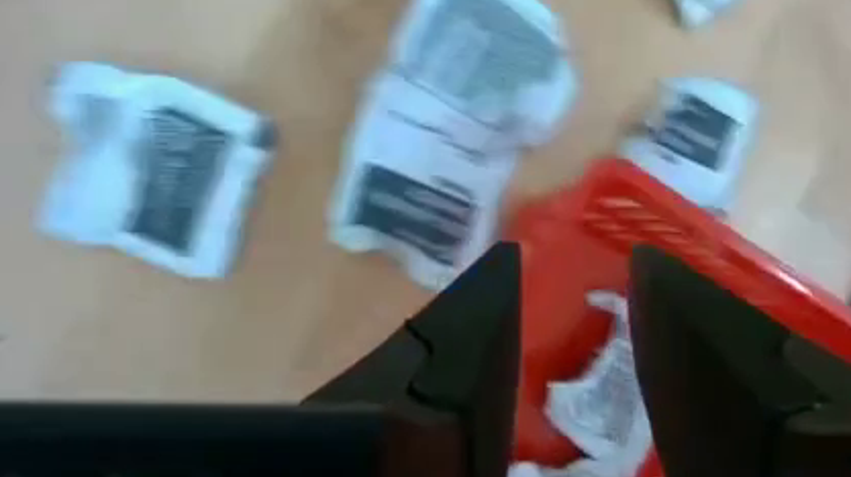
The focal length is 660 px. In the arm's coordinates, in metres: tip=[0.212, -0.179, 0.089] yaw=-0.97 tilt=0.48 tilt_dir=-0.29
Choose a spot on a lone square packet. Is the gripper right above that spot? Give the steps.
Lone square packet: pixel (154, 170)
Going straight down, the gripper lands at: (405, 205)
Gap right in the image ≈ -0.068 m
Gap up in the image ≈ 0.013 m
Image right, in the arm's axes = (cos(yaw), sin(yaw)) = (cos(-0.97), sin(-0.97)) = (0.565, -0.825)
Image up, in the arm's axes = (-sin(yaw), cos(yaw)) = (0.825, 0.565)
Move = gap right * image right + gap up * image up = -0.068 * (0.565, -0.825) + 0.013 * (0.825, 0.565) = (-0.028, 0.063) m
Target = tip + move = (0.212, -0.179) + (-0.028, 0.063) = (0.184, -0.116) m
Length of the move = sqrt((-0.028)^2 + 0.063^2) = 0.069 m
Lined up (within 0.02 m)? 0.069 >= 0.02, so no
